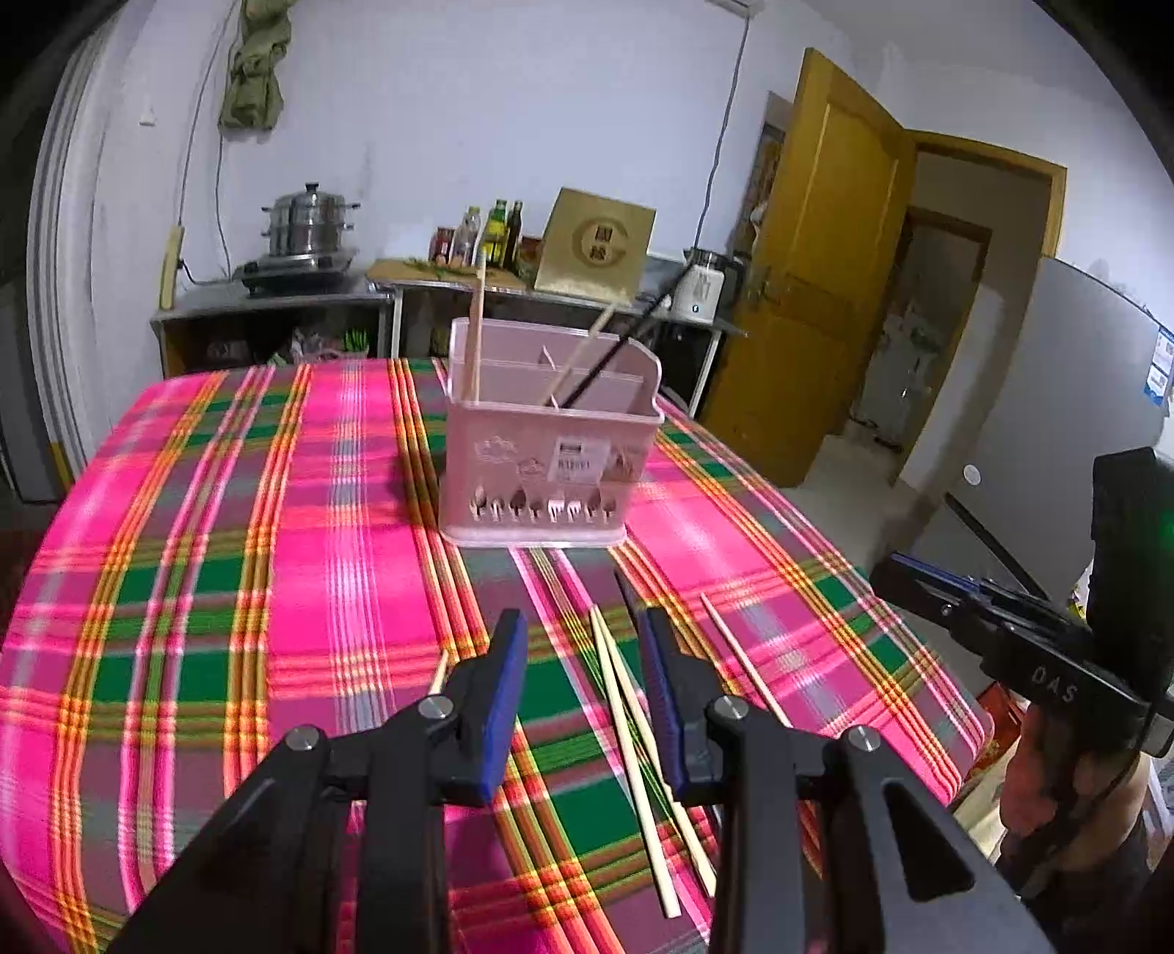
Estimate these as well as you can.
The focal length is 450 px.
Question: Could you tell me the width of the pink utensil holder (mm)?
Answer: I'd say 139 mm.

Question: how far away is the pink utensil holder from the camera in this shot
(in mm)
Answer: The depth is 294 mm.

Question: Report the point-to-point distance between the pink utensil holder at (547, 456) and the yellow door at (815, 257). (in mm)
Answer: approx 1679 mm

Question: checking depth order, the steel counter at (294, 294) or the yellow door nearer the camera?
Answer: Looks like the steel counter.

